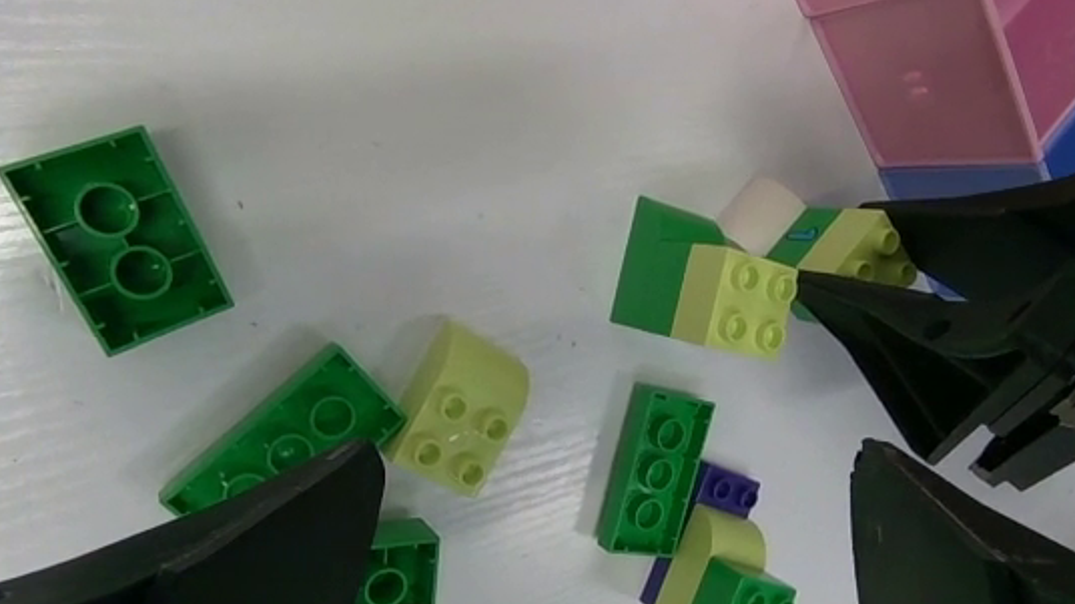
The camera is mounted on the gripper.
Operator: How wide is the green brick near [105, 209] where the fingers would close on it? In metres, please. No need to be exact. Leave out the unit.
Robot: 0.03
Operator: What's the depth of the green brick near [105, 209] in this frame? In metres, please. No need to be exact. Leave out the unit.
Robot: 0.19
Operator: how big is the green brick near [105, 209] lengthwise
In metres, please. No need to be exact. Leave out the unit.
Robot: 0.05
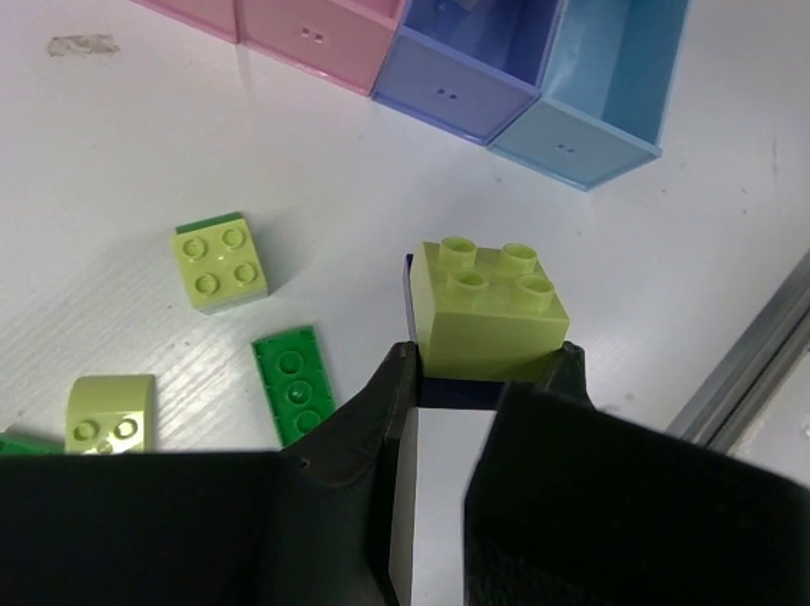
Operator: How wide is the yellow-green lego near [492, 321] where the fingers would close on it? In metres, please. No need to be exact. Leave out the unit.
Robot: 0.04
Operator: What's the depth of the yellow-green brick near [221, 268] in this frame? In metres, please. No need to be exact. Leave out the unit.
Robot: 0.24
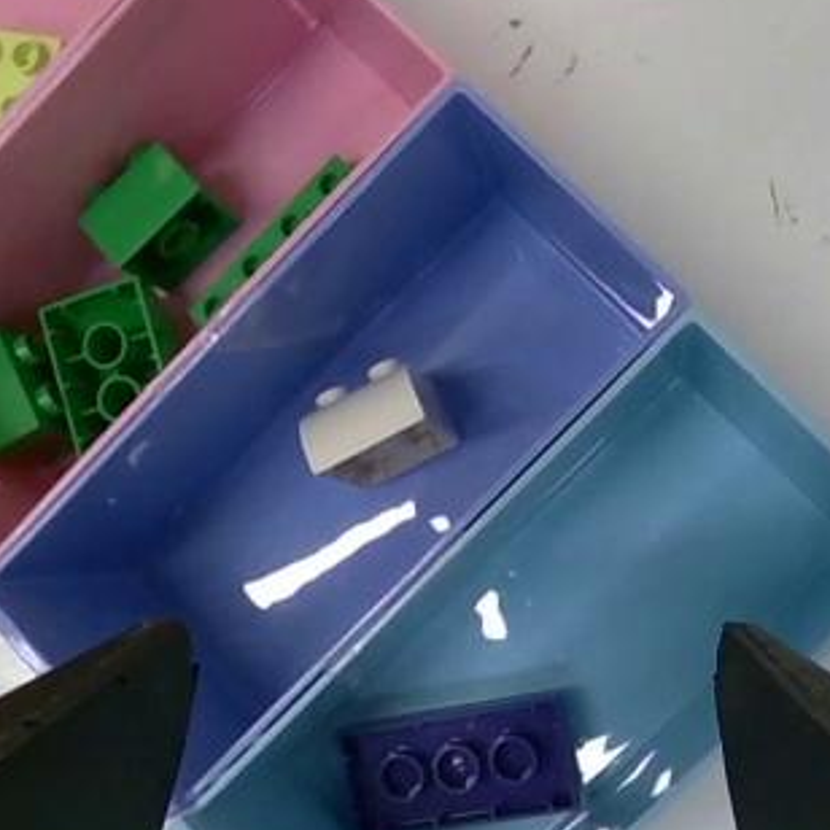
Operator: How wide is the dark green lego near [152, 222] where the fingers would close on it? In metres, please. No need to be exact. Leave out the unit.
Robot: 0.03
Operator: What's the depth of the light blue tray near [691, 507] in this frame? In metres, please. No need to be exact. Leave out the unit.
Robot: 0.30
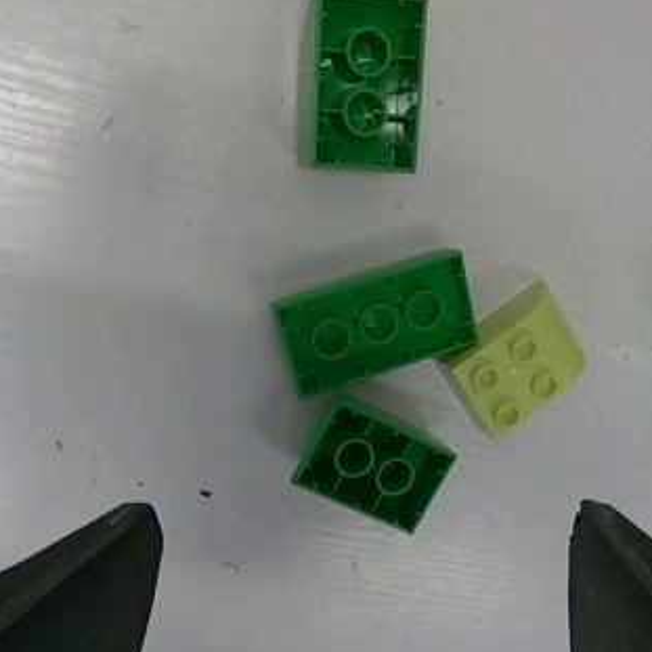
Operator: How wide is the pale yellow-green studded plastic brick near [525, 359] where the fingers would close on it? In metres, please. No need to be exact. Leave out the unit.
Robot: 0.05
Operator: What's the depth of the dark green lego near [372, 464] in this frame? In metres, please. No need to be exact. Leave out the unit.
Robot: 0.27
